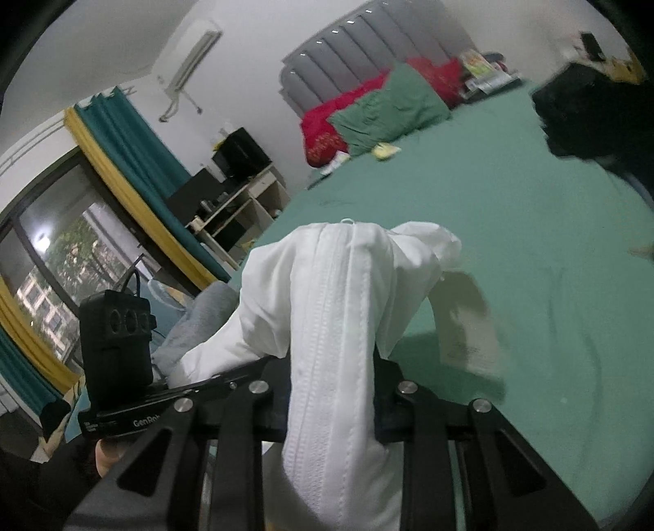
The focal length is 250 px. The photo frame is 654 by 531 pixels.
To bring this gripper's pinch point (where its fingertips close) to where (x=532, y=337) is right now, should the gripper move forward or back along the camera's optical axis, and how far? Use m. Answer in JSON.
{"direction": "forward", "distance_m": 0.062}

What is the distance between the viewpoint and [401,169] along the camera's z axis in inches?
29.02

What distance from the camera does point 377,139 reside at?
1.115 m

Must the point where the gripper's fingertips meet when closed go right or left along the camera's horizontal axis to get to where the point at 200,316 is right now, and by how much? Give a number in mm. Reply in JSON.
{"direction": "left", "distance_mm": 300}

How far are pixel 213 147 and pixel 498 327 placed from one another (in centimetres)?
259.7

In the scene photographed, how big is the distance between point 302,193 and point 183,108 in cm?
205.1

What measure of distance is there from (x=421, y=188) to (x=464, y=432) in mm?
601

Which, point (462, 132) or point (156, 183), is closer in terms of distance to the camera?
point (462, 132)

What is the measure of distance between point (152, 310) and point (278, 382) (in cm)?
132.1

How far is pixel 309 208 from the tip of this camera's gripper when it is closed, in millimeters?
978

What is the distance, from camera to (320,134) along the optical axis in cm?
145.5

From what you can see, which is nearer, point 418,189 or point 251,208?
point 418,189

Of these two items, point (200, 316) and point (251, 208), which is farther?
point (251, 208)

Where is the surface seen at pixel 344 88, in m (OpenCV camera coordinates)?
(0.104, -1.400, 1.518)

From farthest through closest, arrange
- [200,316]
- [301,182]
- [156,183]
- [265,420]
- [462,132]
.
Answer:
[301,182] > [156,183] > [462,132] > [200,316] > [265,420]

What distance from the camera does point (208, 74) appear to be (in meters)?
1.618

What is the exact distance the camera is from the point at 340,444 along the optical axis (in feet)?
0.208

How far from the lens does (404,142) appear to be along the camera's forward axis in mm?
952

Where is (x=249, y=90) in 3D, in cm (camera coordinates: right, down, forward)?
(-73.5, -162.9, 170.5)

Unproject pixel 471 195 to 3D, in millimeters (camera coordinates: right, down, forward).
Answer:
(277, -151, 419)

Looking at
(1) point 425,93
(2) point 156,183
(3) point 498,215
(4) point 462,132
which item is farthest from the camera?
(2) point 156,183

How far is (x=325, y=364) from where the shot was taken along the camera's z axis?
0.261ft

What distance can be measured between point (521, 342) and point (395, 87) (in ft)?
3.909

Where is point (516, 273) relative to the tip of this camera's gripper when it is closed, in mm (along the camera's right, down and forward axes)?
(236, -34, 125)

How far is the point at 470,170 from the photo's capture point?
48.2 centimetres

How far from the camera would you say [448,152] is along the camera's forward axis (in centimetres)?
62.1

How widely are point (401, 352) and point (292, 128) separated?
7.097 feet
